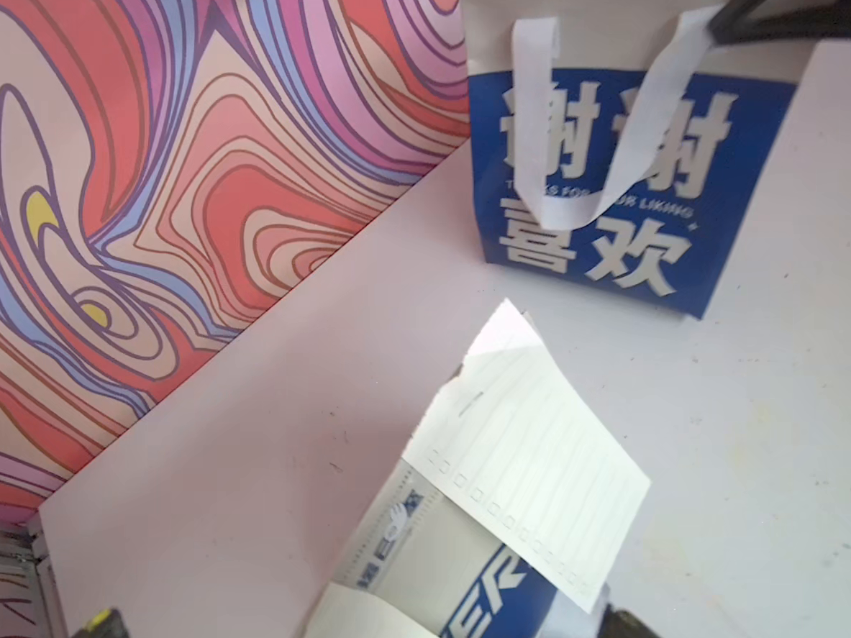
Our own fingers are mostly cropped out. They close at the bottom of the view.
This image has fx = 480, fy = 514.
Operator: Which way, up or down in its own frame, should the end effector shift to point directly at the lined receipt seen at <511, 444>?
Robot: Down
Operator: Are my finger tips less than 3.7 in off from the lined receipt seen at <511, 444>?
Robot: Nope
